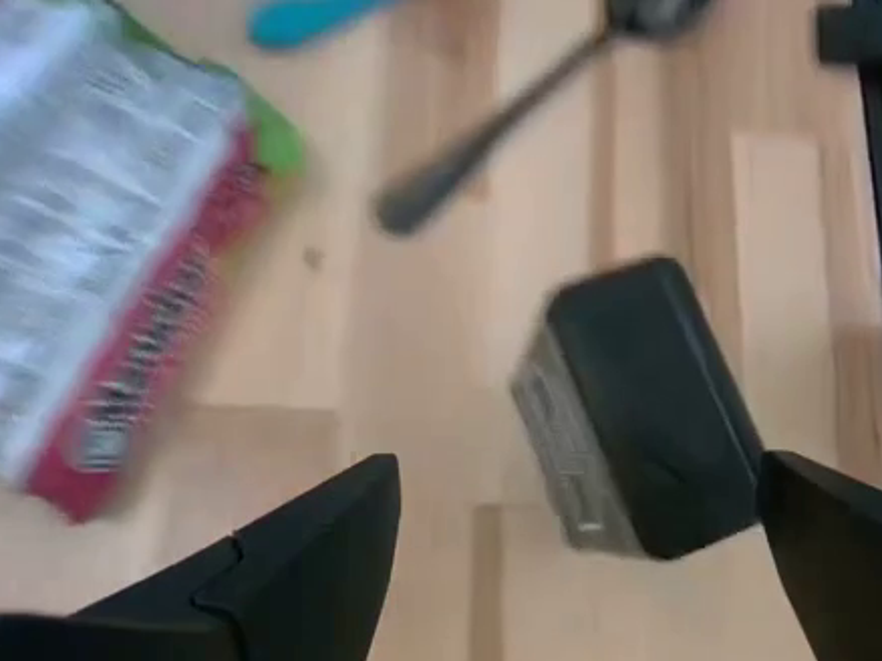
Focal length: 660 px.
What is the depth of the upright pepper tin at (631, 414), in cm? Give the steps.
Actual span ~ 5.5 cm
Edges: (576, 283), (690, 550)
Span in pixels = sqrt((690 - 576)**2 + (550 - 283)**2) = 290 px
Distance = focal length * actual span / span in pixels = 660 * 5.5 / 290 = 12.5 cm
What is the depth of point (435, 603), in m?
0.190
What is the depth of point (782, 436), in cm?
21.4
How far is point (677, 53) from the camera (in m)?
0.245
